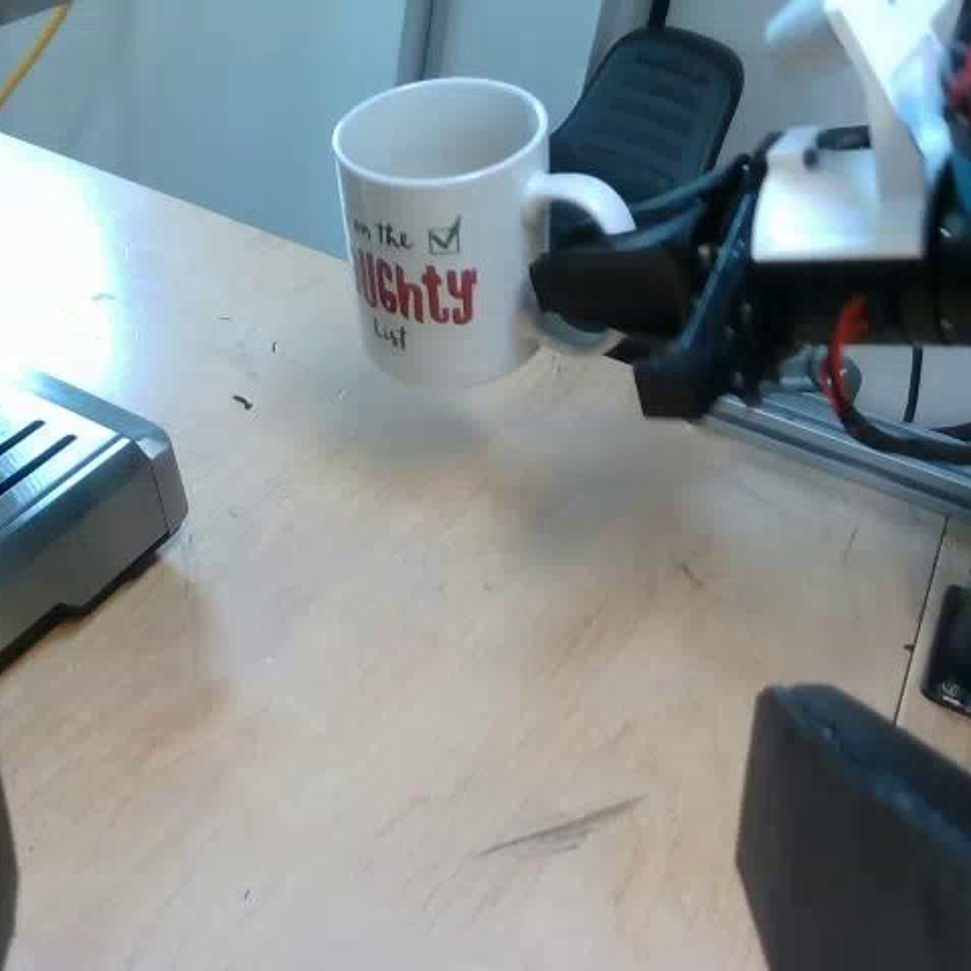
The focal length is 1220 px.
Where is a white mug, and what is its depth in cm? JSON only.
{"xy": [450, 187], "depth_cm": 42.7}
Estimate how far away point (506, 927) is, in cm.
39.8
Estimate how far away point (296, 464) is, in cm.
57.5
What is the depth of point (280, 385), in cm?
62.3
